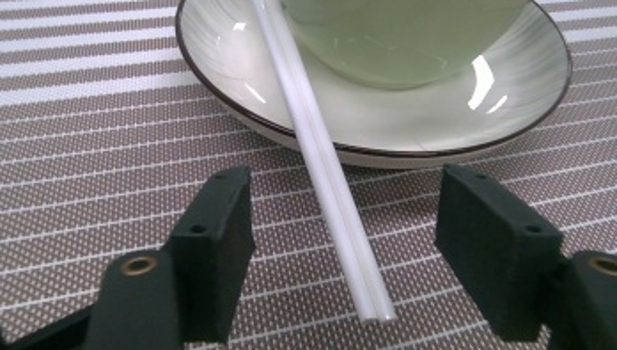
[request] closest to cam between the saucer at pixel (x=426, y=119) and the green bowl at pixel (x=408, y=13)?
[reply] green bowl
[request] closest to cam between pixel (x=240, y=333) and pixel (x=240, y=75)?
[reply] pixel (x=240, y=333)
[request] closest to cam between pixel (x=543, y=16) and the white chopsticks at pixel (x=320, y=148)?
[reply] white chopsticks at pixel (x=320, y=148)
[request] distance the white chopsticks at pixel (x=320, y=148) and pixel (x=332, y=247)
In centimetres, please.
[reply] 4.1
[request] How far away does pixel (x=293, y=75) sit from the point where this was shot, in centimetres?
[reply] 14.0
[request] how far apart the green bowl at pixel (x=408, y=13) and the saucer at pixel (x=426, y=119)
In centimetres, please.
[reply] 5.6
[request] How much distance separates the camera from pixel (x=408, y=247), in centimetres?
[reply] 14.1
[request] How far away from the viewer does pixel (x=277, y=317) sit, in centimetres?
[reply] 12.4
